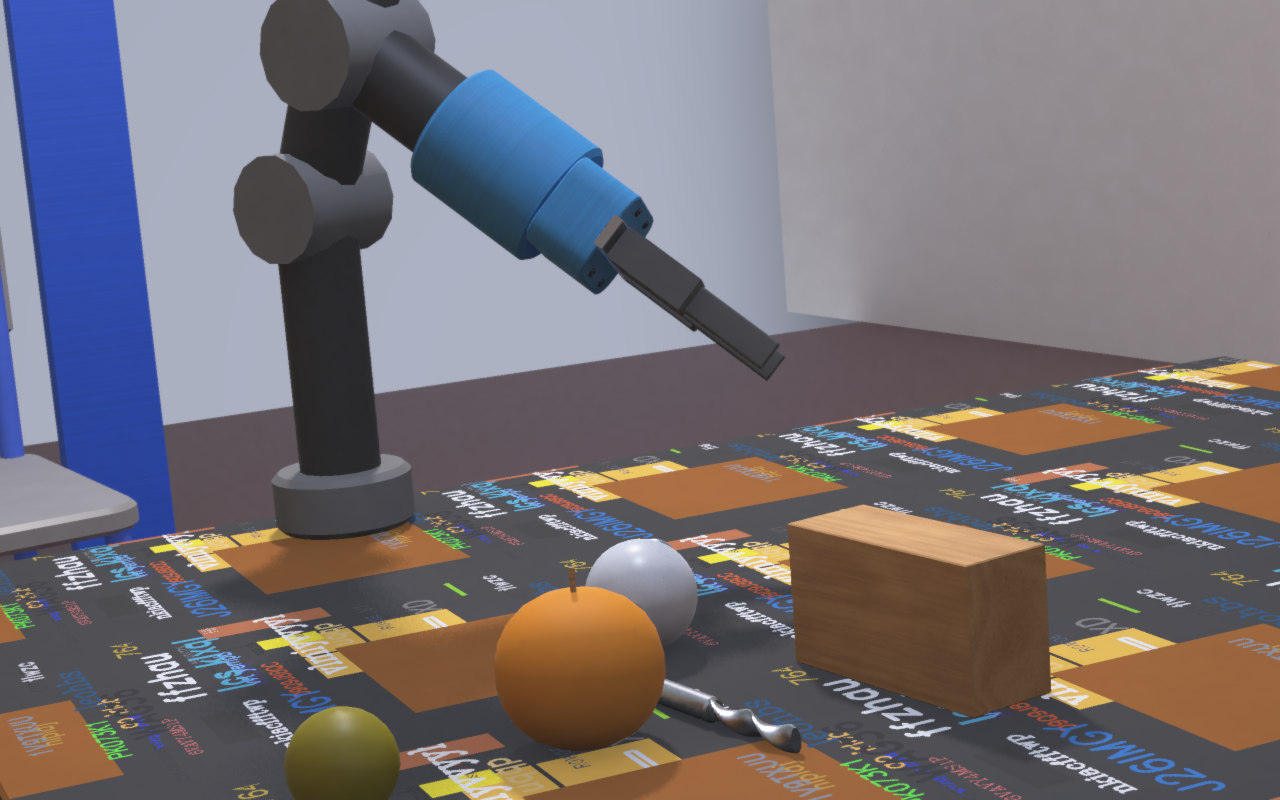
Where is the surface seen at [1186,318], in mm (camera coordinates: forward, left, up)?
(5158, -1304, 195)

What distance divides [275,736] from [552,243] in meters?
0.299

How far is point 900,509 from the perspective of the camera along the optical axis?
4.014 feet

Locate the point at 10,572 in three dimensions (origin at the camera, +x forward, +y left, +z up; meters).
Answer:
(1.236, 0.360, -0.099)

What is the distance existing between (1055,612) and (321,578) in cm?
40.1

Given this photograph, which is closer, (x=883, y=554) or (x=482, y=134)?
(x=883, y=554)

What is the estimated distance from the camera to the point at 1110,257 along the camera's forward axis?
5.343 m

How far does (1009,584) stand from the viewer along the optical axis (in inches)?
34.24

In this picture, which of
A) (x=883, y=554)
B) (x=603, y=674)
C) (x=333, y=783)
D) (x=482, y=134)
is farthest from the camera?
(x=482, y=134)

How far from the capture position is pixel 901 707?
0.887 m

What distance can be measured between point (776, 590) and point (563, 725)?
10.17 inches

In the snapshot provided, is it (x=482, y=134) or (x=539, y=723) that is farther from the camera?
(x=482, y=134)

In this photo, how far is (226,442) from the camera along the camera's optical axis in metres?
5.128

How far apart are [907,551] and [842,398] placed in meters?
4.219

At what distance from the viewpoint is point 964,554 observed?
2.861 feet

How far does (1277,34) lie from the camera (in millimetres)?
4789

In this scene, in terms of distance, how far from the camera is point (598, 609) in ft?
2.779
